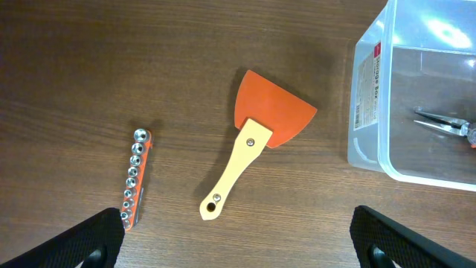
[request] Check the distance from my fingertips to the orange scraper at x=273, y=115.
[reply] 20.9 cm.
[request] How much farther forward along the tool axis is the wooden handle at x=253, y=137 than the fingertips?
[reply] 18.5 cm.
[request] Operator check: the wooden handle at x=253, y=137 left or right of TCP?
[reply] Right.
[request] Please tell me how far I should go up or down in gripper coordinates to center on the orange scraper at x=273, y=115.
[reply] Down: 3.5 cm.
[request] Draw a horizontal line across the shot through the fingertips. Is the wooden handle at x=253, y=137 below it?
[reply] No.
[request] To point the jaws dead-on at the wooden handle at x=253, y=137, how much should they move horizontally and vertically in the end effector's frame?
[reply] Right: 1.9 cm / down: 5.7 cm.
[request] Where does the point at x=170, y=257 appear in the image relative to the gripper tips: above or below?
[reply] Below.
